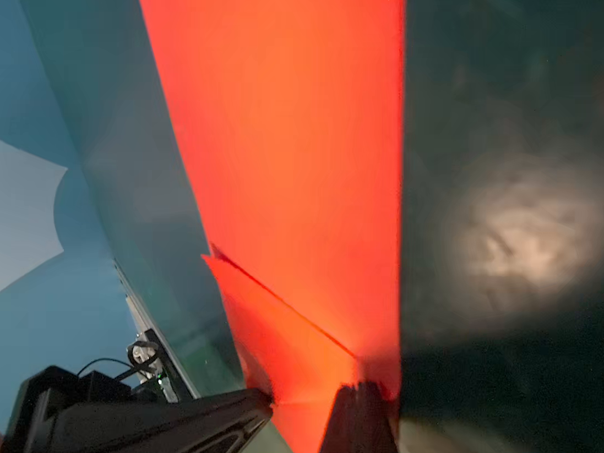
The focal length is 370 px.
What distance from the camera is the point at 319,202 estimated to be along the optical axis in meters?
0.08

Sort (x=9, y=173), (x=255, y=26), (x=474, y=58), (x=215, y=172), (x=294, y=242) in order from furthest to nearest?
(x=9, y=173) > (x=215, y=172) > (x=294, y=242) > (x=255, y=26) > (x=474, y=58)

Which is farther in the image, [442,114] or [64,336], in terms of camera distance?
[64,336]

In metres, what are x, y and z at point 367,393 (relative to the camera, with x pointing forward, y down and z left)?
(0.088, 0.036, -0.016)

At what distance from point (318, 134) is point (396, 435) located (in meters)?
0.07

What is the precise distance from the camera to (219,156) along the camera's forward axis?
11.4 cm

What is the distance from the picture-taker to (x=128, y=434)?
0.15 meters

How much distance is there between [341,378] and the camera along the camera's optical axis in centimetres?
10.4

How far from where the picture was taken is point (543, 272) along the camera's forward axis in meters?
0.05

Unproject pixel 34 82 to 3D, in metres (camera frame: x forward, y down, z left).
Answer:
(0.563, -0.193, 0.373)

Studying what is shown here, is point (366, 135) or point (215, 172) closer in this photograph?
point (366, 135)

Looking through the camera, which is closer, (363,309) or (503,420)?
(503,420)

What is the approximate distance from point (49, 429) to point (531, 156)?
187mm

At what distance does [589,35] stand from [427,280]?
42 mm

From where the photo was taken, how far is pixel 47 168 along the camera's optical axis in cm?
60.8

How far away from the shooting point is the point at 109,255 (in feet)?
2.29

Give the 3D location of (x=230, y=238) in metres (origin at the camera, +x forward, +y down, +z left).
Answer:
(0.137, 0.003, 0.024)

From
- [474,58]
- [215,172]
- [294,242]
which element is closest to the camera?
[474,58]

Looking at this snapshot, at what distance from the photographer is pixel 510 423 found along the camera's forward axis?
2.38 inches

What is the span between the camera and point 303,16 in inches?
2.42

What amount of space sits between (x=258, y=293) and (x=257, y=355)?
0.04 metres

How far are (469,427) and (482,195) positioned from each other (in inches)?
1.76

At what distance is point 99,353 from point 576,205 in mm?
846
